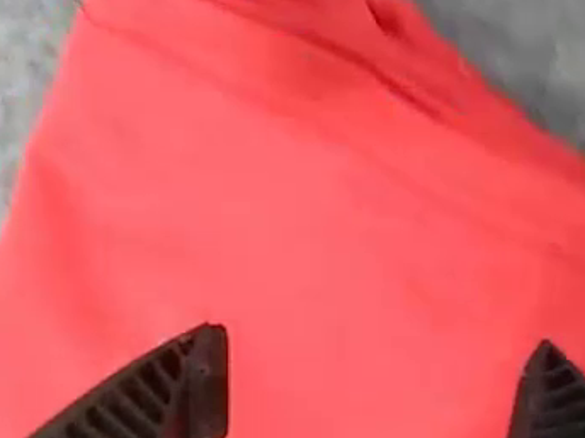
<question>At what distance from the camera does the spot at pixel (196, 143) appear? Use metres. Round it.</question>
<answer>~0.20 meters</answer>
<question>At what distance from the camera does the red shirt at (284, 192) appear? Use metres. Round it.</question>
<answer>~0.20 meters</answer>
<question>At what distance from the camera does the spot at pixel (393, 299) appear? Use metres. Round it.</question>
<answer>~0.21 meters</answer>
